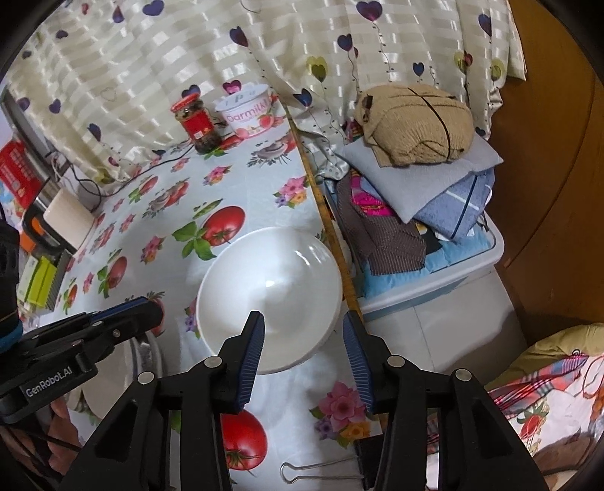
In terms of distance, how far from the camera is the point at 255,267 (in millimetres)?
190

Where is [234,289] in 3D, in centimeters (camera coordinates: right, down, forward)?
(-5.5, 2.6, 18.4)

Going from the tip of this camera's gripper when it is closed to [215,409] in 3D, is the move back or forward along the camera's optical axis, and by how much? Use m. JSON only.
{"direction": "back", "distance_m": 0.070}

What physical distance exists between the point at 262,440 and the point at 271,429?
0.01 m

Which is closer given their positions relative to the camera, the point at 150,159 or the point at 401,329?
the point at 150,159

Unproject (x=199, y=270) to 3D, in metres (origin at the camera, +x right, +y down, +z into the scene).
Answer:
(-0.125, 0.016, 0.266)

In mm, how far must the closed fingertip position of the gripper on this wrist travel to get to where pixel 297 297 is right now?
41

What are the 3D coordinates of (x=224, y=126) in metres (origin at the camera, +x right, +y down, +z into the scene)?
(-0.195, -0.332, 0.503)

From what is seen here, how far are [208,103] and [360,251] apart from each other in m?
0.52

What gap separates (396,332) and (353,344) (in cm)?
80.2

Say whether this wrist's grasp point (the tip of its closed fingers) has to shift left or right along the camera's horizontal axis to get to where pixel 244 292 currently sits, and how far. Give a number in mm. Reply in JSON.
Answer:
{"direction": "left", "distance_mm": 48}

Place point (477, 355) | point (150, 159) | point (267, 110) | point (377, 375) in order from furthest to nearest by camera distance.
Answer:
point (477, 355), point (150, 159), point (267, 110), point (377, 375)

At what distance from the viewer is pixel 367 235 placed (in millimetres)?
540

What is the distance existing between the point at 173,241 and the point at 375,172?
44.1 cm

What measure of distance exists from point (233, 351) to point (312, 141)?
59.7cm

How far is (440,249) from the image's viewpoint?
0.50 metres

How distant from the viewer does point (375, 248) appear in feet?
1.72

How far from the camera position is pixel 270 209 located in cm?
28.7

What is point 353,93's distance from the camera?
47.8 cm

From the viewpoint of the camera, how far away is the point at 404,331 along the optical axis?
0.78m

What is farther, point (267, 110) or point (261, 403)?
point (267, 110)

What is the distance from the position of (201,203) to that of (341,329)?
28.8 cm

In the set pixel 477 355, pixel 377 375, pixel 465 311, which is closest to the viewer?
pixel 377 375

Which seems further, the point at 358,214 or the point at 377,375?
the point at 358,214

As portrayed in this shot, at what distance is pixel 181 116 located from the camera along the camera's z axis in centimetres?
35.2

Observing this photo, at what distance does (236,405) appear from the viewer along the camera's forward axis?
0.06 metres

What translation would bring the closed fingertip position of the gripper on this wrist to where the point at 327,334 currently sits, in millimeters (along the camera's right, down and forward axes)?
(15, 10, 3)
